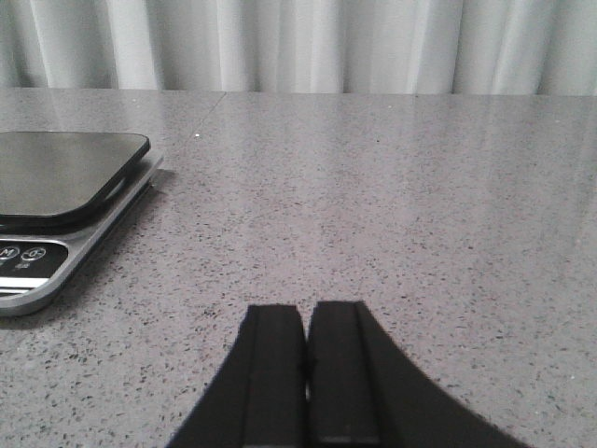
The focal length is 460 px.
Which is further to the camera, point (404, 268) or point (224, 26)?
point (224, 26)

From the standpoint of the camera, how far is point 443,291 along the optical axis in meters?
0.26

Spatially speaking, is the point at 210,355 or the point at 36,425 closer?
the point at 36,425

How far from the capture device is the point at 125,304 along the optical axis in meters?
0.25

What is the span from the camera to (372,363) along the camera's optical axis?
3.21 inches

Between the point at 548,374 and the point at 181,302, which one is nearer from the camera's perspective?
the point at 548,374

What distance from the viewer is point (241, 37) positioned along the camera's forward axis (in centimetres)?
64.1

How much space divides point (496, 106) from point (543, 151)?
162 millimetres

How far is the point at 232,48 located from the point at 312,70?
0.12m

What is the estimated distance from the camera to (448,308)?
0.24 meters

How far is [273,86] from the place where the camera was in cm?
69.1

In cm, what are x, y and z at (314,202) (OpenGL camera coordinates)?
(1.5, 0.9, -35.4)

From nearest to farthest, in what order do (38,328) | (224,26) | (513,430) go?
(513,430), (38,328), (224,26)

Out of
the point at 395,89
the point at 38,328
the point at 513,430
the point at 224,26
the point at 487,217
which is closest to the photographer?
the point at 513,430

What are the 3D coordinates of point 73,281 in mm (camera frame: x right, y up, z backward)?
(-127, -39, -264)

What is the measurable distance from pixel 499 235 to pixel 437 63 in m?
0.42

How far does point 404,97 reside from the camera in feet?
2.11

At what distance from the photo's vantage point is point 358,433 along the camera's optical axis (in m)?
0.07

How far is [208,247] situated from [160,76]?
460mm

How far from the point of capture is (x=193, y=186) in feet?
1.25

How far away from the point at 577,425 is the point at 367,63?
0.58 metres

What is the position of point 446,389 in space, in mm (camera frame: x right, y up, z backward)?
(64, -75, -196)

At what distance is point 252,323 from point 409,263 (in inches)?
7.73
